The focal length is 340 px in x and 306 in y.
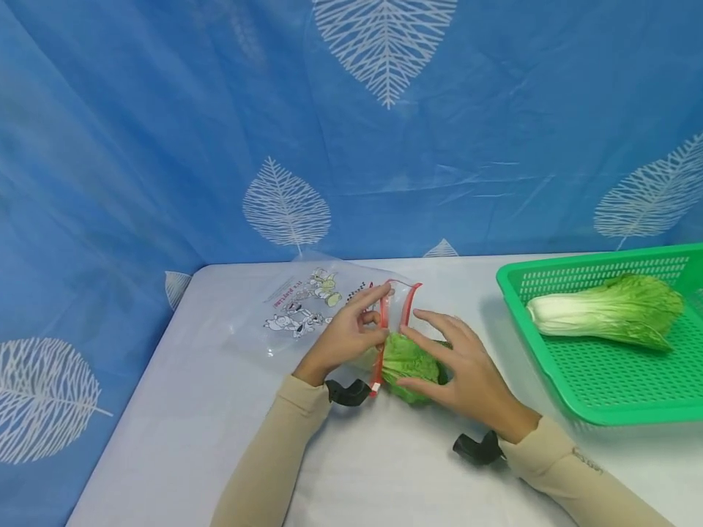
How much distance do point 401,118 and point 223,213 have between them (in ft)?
1.221

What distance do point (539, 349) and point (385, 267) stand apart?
310 mm

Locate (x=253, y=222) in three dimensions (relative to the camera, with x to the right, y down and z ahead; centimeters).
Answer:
(-19.3, -9.0, 66.3)

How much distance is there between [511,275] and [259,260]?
0.496 metres

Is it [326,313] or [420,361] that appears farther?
[326,313]

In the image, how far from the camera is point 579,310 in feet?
1.740

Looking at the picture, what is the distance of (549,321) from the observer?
542 mm

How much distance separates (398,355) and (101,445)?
470 millimetres

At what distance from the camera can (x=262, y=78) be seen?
1.539ft

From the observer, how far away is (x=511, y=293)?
52.7 cm

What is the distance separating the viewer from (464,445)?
1.450 feet

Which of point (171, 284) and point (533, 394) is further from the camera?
point (171, 284)

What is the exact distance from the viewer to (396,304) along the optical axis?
0.587 m

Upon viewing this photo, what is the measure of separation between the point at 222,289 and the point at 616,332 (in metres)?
0.674

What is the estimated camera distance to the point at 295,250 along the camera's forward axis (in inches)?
29.08

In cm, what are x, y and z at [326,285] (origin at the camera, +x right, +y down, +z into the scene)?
(-4.7, 4.5, 62.9)

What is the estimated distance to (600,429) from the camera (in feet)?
1.574

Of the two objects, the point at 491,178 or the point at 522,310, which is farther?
the point at 491,178

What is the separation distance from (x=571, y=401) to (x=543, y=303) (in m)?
0.172

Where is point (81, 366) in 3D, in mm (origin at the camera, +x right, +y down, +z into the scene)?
(-399, 169, 480)

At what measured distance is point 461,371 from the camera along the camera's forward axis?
1.374 feet

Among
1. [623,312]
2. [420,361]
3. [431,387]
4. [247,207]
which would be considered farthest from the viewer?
[247,207]

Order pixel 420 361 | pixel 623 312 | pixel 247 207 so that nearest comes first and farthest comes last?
1. pixel 420 361
2. pixel 623 312
3. pixel 247 207
